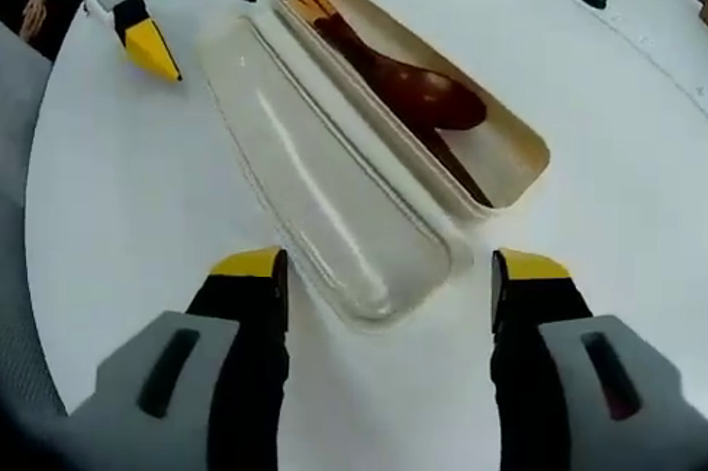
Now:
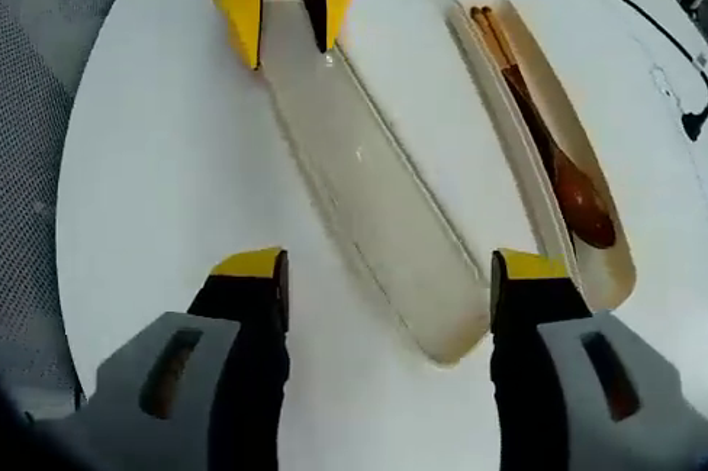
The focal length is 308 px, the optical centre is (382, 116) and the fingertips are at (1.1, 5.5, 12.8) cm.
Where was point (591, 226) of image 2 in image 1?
[450, 115]
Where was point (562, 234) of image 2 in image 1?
[415, 145]
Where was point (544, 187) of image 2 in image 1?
[381, 109]
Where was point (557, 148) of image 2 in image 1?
[387, 61]
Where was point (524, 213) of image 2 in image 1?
[382, 142]
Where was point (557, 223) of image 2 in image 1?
[407, 138]
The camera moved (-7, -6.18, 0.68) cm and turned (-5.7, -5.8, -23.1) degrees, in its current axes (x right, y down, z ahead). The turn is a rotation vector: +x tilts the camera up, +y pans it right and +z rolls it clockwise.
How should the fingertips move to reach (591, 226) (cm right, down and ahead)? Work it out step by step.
Match in image 1: (450, 115)
Lens distortion: too large to triangulate
Depth ≈ 13.4 cm
Right of the camera ≈ 11.6 cm
Down from the camera ≈ 6.2 cm
From the fingertips = (right, down, depth) - fingertips = (11.6, 6.2, 13.4) - (1.1, 5.5, 12.8) = (10.5, 0.7, 0.6) cm
Between the fingers? no
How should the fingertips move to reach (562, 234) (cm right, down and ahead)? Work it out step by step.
Match in image 1: (415, 145)
Lens distortion: too large to triangulate
Depth ≈ 13.4 cm
Right of the camera ≈ 9.5 cm
Down from the camera ≈ 6.3 cm
From the fingertips = (right, down, depth) - fingertips = (9.5, 6.3, 13.4) - (1.1, 5.5, 12.8) = (8.4, 0.8, 0.6) cm
Between the fingers? no
